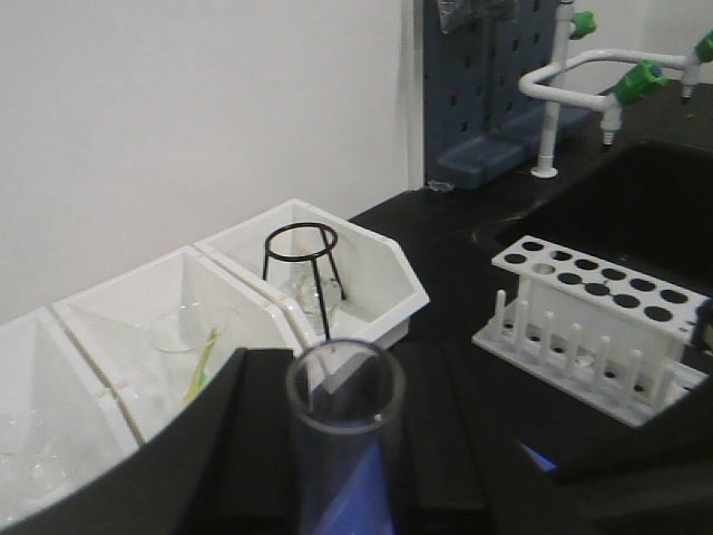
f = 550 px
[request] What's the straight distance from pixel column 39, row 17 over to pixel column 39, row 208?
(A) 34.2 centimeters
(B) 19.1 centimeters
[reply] (B) 19.1 centimeters
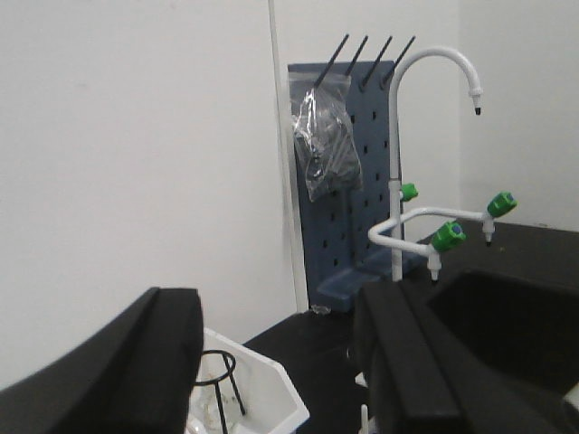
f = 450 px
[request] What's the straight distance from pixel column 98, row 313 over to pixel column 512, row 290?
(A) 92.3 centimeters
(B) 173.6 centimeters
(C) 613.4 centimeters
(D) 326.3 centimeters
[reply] (A) 92.3 centimeters
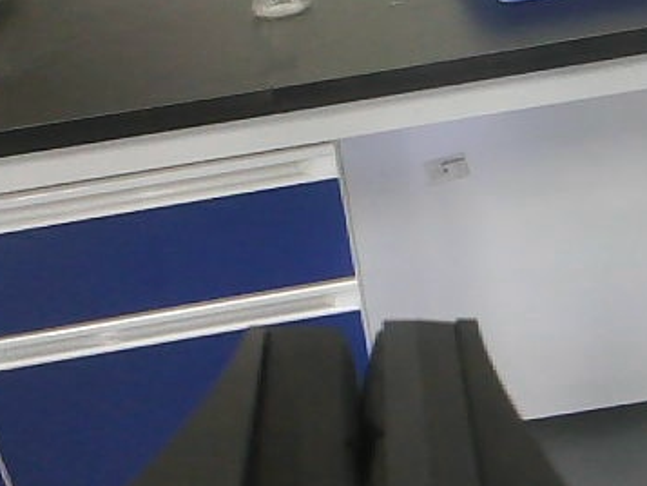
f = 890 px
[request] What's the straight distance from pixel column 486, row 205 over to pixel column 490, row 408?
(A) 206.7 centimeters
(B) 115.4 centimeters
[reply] (B) 115.4 centimeters
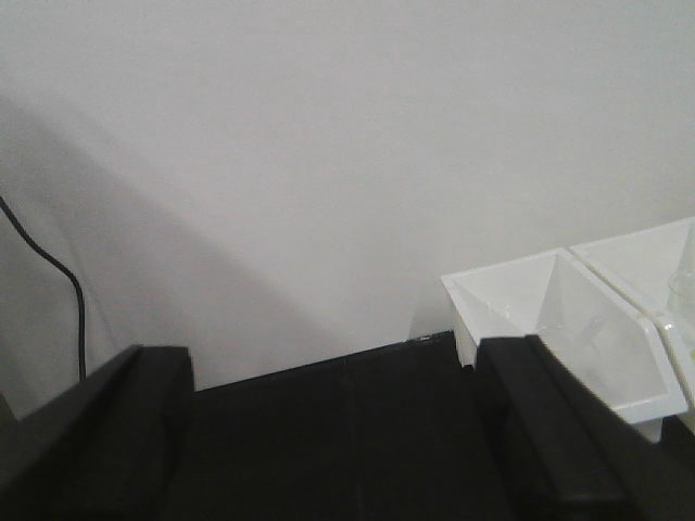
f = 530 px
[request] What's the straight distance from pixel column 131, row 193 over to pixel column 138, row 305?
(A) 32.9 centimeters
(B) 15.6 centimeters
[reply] (B) 15.6 centimeters
